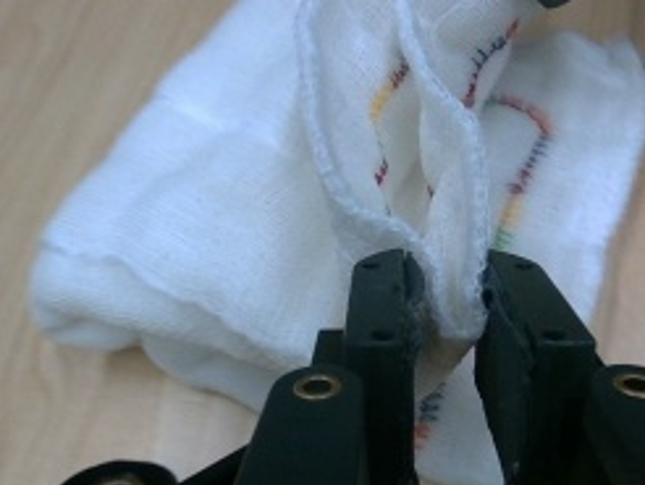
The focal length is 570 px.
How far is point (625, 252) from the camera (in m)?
0.15
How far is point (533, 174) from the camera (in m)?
0.16
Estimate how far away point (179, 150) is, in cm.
13.8
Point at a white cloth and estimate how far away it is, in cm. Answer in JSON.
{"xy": [355, 129], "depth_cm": 11.2}
